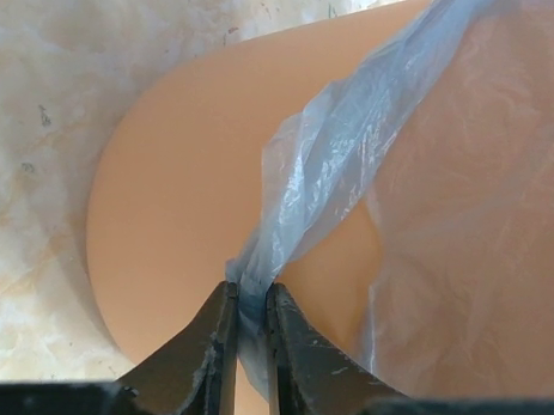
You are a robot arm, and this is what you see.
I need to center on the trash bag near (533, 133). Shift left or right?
Right
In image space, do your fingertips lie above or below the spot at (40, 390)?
Above
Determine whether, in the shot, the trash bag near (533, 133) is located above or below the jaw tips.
Above
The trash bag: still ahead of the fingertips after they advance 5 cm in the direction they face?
No
